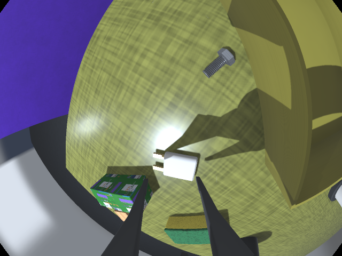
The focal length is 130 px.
From the TCP, which is closer: the charger or the box located at [120, 191]?
=> the charger
